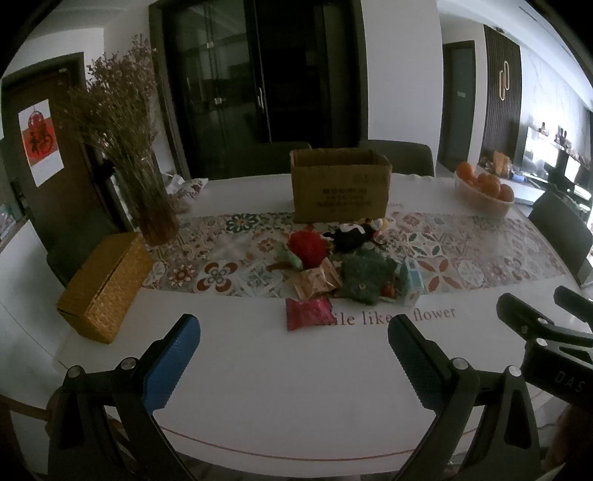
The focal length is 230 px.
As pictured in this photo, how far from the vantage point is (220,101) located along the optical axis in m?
1.435

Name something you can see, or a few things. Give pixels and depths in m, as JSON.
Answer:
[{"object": "fuzzy red pompom", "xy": [307, 245], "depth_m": 0.423}, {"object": "knitted green cloth", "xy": [365, 276], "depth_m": 0.380}, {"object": "open brown cardboard box", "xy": [340, 184], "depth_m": 0.498}, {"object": "crinkly pink packet", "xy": [307, 313], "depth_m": 0.350}]

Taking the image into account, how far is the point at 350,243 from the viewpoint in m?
0.452

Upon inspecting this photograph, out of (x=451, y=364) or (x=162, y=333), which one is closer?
(x=451, y=364)

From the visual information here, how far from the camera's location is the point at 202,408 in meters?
0.255

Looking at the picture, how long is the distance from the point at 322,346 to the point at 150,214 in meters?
0.531

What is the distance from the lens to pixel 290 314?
0.360m

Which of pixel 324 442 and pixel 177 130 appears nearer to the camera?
pixel 324 442

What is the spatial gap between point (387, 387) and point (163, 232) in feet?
2.096

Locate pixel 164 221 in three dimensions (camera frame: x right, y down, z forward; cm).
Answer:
(-36.3, -8.6, 56.0)

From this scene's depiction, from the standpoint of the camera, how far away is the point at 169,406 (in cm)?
25.1

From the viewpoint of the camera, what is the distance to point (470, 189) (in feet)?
1.830

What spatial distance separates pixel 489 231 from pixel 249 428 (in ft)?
2.483

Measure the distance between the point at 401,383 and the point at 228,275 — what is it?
1.241ft

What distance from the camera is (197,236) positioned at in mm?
585

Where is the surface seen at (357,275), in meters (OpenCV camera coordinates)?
(0.109, 0.041, 0.382)

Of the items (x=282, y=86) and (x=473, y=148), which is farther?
(x=473, y=148)

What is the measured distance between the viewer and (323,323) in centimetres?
35.0
